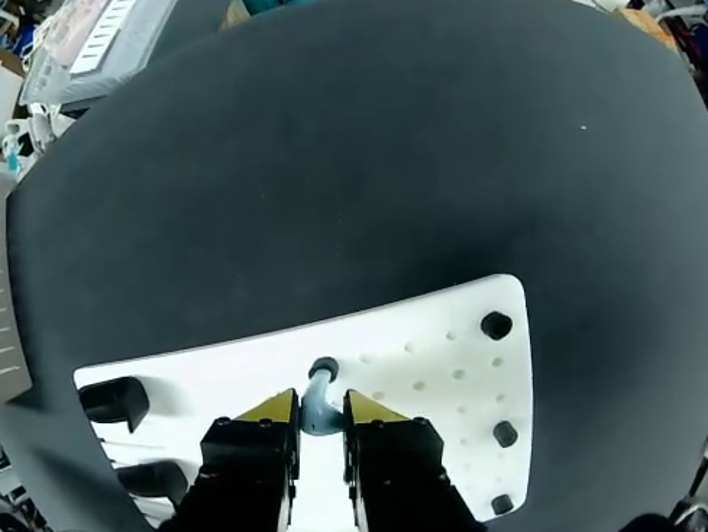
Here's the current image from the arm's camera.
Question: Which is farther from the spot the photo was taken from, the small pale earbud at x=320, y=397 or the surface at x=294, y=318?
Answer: The surface at x=294, y=318.

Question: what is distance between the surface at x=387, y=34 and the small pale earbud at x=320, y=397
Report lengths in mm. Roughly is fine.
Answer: 184 mm.

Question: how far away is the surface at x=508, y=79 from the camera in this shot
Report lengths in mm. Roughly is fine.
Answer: 134 mm.

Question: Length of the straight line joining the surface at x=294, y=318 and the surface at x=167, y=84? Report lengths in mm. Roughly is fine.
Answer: 168 mm.

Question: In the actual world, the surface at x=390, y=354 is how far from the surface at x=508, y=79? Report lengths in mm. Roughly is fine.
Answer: 163 mm.

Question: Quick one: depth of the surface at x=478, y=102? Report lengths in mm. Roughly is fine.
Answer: 135 mm.

